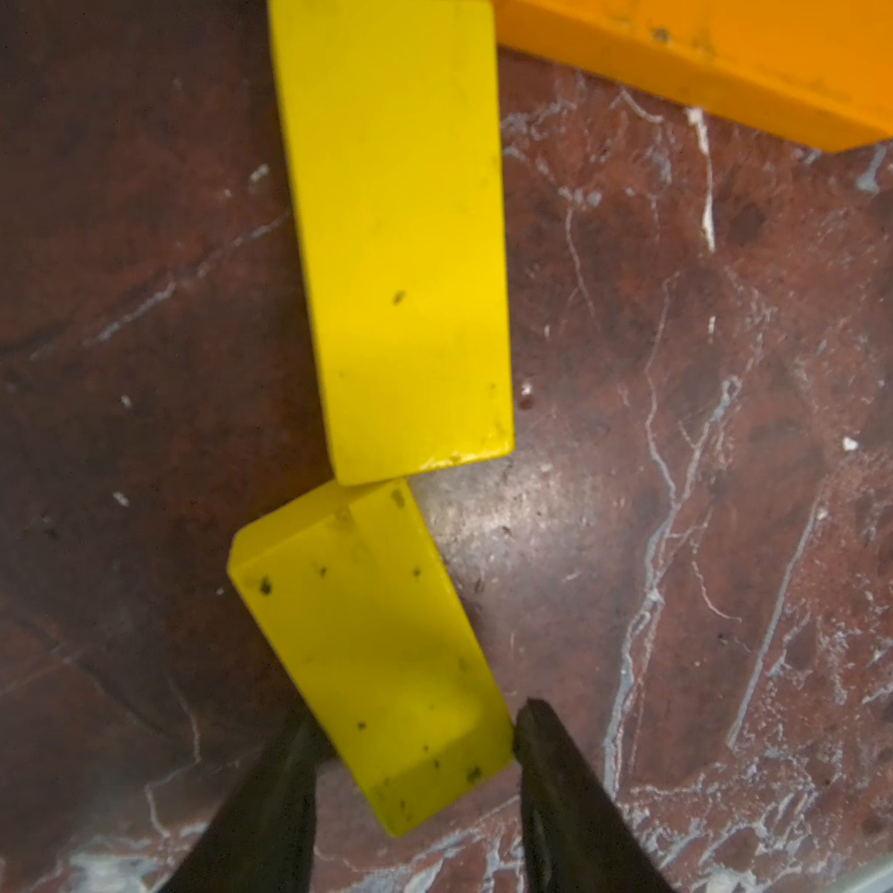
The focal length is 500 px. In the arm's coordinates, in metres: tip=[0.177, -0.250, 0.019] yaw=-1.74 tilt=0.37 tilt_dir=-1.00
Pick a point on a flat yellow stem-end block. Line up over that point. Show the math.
Flat yellow stem-end block: at (372, 658)
Spot straight below the gripper: (418, 726)
Offset right in the picture ≈ -0.009 m
Offset up in the picture ≈ 0.020 m
Picture right, in the arm's axes = (cos(yaw), sin(yaw)) = (cos(-1.74), sin(-1.74)) = (-0.168, -0.986)
Picture up, in the arm's axes = (-sin(yaw), cos(yaw)) = (0.986, -0.168)
Move = offset right × picture right + offset up × picture up = -0.009 × (-0.168, -0.986) + 0.020 × (0.986, -0.168) = (0.021, 0.006) m
Goal = tip + move = (0.177, -0.250) + (0.021, 0.006) = (0.198, -0.244) m
Length of the move = √(0.021² + 0.006²) = 0.022 m
Lined up before the move (within 0.02 m)? 0.022 ≥ 0.02, so no
